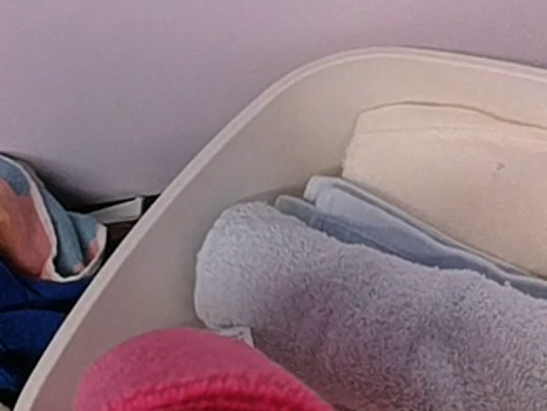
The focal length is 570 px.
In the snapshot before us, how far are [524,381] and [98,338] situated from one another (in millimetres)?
161

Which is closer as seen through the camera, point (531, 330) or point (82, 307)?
point (531, 330)

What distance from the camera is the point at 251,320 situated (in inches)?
8.88

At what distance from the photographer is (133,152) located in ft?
1.191

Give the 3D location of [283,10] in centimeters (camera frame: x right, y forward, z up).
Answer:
(0.7, 28.5, 10.1)

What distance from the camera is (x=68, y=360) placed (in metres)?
0.206

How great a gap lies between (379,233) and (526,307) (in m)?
0.075

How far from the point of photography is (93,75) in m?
0.318

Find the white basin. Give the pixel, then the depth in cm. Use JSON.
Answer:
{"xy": [143, 295], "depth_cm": 23.5}

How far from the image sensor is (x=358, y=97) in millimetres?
281

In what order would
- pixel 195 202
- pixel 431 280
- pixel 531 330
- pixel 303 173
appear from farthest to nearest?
pixel 303 173 → pixel 195 202 → pixel 431 280 → pixel 531 330

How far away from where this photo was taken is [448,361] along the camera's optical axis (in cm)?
18.5

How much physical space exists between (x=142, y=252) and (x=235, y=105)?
12.8 centimetres

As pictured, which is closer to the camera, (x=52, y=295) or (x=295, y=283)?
(x=295, y=283)

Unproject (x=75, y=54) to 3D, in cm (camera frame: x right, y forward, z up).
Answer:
(-11.2, 30.7, 8.9)

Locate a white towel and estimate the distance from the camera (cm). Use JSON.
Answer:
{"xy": [492, 187], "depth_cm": 23.3}

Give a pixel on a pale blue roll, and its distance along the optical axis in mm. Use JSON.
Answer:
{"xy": [409, 345], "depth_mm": 190}

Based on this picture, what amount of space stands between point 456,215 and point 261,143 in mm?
96

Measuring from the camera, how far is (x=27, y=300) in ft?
0.985

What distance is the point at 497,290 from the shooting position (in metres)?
0.187
